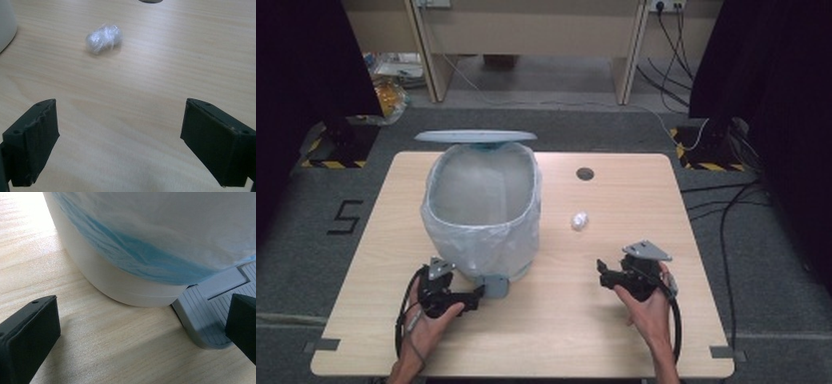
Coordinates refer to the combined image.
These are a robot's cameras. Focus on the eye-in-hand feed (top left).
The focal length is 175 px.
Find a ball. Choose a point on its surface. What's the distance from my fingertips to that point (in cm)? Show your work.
Where the fingertips would meet: at (117, 105), depth ≈ 11.2 cm
Ball: at (102, 38), depth ≈ 22.1 cm
Ahead = object depth − fingertip depth = 22.1 − 11.2 = 10.9 cm
Right of the fingertips ≈ -1.0 cm
Down from the fingertips ≈ -7.9 cm
Total distance = √(ahead² + right² + down²) = √(10.9² + (-1.0)² + (-7.9)²) = 13.5 cm
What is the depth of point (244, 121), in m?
0.164
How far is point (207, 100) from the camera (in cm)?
17.9
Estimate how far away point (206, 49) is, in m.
0.226
